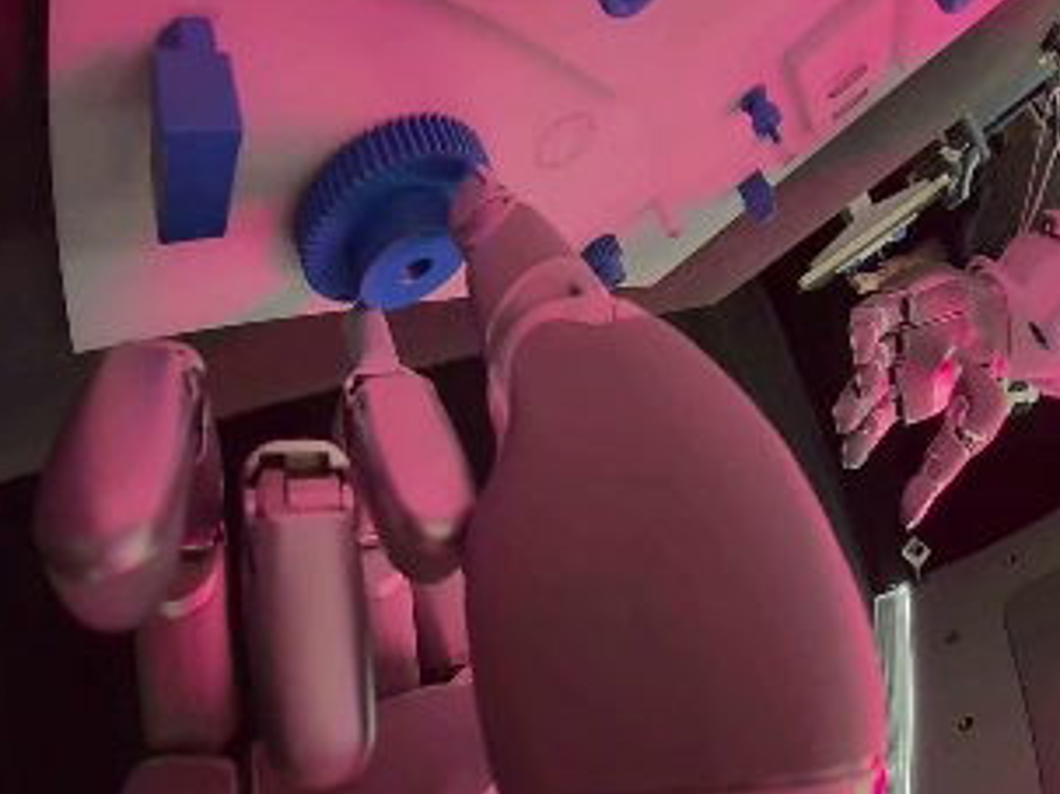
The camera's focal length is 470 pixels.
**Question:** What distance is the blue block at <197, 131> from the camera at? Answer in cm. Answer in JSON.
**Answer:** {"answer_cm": 5.8}

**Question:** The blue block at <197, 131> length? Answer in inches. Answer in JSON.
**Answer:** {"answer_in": 1.3}

